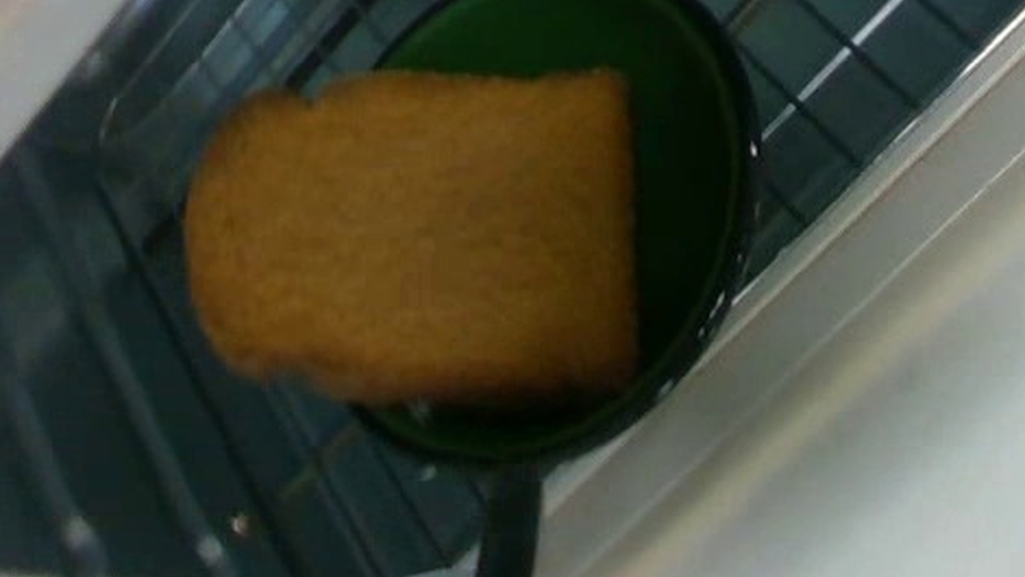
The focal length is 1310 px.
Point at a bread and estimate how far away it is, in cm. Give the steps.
Position in the image: (403, 238)
Edge pixels: (186, 240), (632, 236)
Apparent span = sqrt((632 - 186)**2 + (240 - 236)**2) = 446 px
Actual span ~ 13.2 cm
Depth = focal length * actual span / apparent span = 1310 * 13.2 / 446 = 38.8 cm
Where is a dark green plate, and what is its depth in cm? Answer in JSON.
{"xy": [562, 11], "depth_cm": 40.1}
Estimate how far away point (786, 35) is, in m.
0.45
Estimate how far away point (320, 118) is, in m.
0.40
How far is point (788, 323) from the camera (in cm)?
39.5
